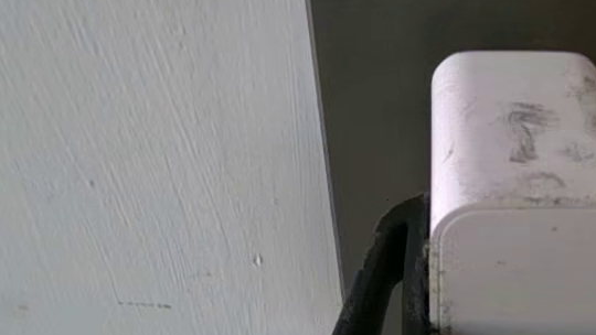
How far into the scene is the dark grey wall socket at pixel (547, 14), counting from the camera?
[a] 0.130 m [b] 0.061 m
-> a
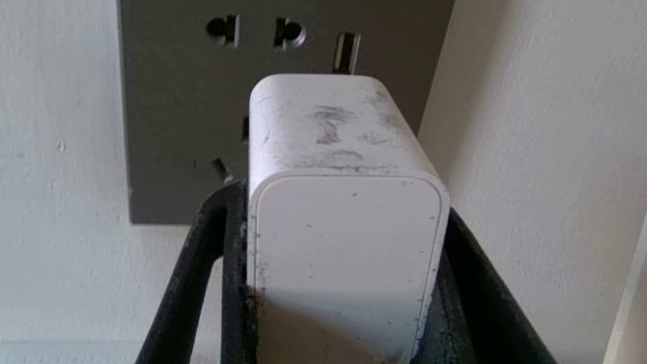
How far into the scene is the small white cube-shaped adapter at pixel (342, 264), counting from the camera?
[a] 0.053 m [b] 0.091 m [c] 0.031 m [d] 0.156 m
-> b
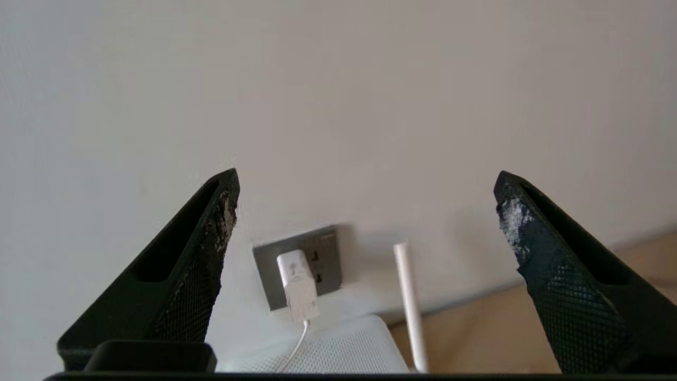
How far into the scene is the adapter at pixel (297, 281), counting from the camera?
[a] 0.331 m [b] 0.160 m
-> a
